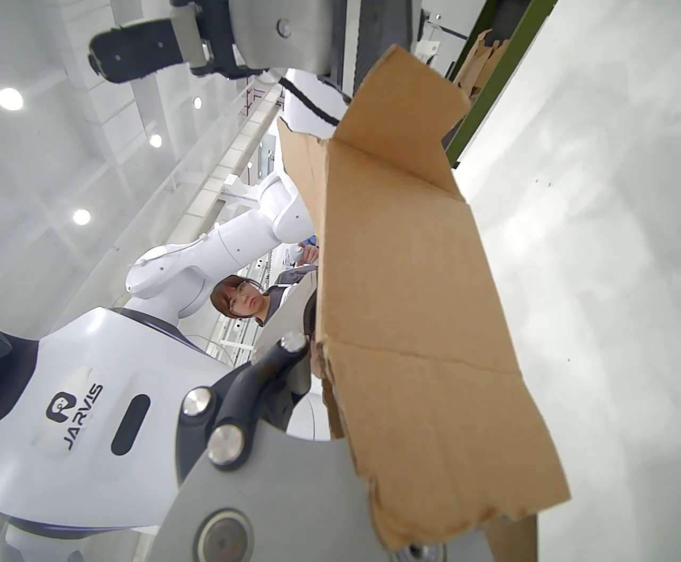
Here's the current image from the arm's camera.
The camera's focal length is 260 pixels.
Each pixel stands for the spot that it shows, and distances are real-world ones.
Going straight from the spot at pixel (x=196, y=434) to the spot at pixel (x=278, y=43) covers 17.6 cm.
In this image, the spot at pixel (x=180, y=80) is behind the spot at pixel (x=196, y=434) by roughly 437.6 cm.
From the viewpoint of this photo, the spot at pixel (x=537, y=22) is 51.2 cm away.
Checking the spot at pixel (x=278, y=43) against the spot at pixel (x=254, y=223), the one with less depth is the spot at pixel (x=278, y=43).
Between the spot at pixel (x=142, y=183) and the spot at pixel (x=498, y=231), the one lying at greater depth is the spot at pixel (x=142, y=183).
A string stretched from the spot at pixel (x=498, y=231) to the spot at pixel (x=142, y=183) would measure 569.7 cm.
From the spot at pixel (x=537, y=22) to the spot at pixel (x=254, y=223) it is 77.8 cm.
